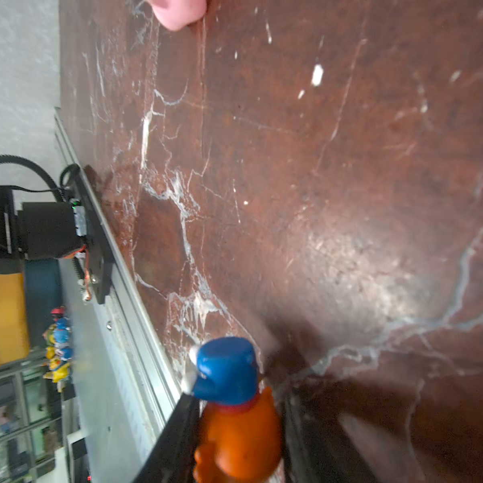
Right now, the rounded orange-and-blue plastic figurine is 2 centimetres from the gripper tips.
